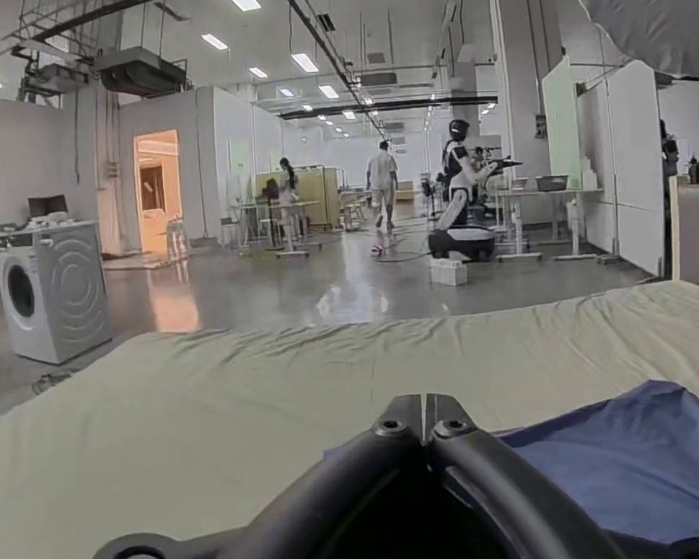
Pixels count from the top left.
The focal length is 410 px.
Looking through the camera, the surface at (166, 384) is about ninety-seven centimetres away.
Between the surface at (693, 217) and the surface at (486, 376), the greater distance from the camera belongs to the surface at (693, 217).
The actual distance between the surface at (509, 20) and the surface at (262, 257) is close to five hundred forty-four centimetres.
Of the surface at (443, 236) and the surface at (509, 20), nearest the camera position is the surface at (443, 236).
